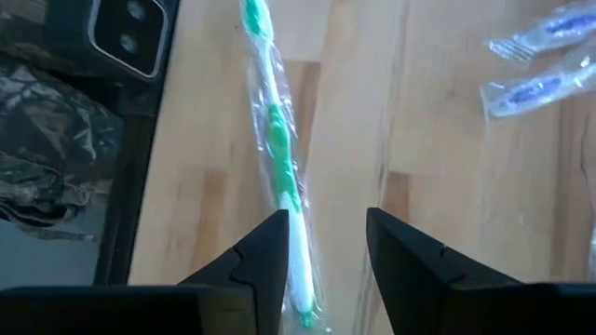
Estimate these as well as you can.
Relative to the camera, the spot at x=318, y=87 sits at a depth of 16.6 cm.
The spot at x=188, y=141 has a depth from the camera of 17.3 cm.
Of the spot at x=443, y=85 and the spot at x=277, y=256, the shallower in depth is the spot at x=277, y=256.
